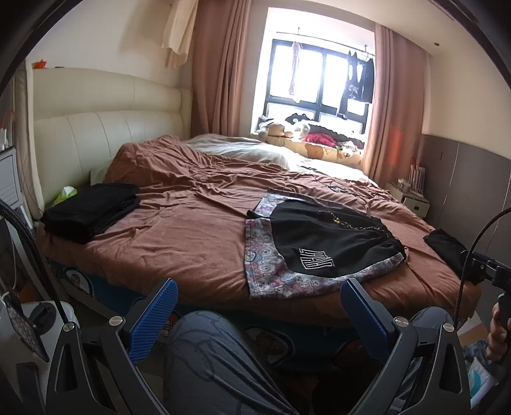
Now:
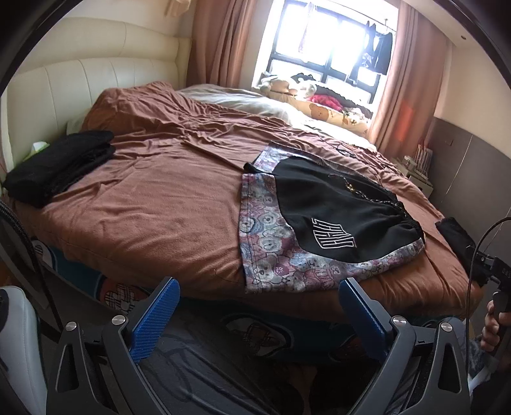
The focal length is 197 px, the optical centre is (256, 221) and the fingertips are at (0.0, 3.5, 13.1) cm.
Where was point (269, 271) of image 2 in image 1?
[265, 285]
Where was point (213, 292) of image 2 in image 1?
[228, 302]
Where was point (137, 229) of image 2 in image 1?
[171, 261]
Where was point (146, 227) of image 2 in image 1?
[178, 260]
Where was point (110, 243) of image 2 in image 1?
[152, 270]
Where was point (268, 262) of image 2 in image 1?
[265, 279]
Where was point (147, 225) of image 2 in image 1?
[179, 258]
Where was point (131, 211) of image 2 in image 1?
[164, 249]
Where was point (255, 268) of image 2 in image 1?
[256, 283]
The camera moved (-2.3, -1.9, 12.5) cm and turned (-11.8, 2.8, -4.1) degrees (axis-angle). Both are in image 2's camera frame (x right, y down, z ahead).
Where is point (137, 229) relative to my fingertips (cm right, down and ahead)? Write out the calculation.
In image 1: (171, 261)
Lens distortion: too large to triangulate
Depth: about 25.4 cm
Right of the camera: about -17.7 cm
Down from the camera: about 1.2 cm
Offset = (right, down, depth) - fingertips = (-17.7, 1.2, 25.4) - (0.0, 3.5, 13.1) = (-17.7, -2.3, 12.3) cm
Would the fingertips close on that exact spot? no
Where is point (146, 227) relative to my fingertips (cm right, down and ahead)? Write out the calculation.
In image 1: (178, 260)
Lens distortion: too large to triangulate
Depth: about 26.3 cm
Right of the camera: about -16.5 cm
Down from the camera: about 1.0 cm
Offset = (right, down, depth) - fingertips = (-16.5, 1.0, 26.3) - (0.0, 3.5, 13.1) = (-16.5, -2.5, 13.2) cm
Would the fingertips close on that exact spot? no
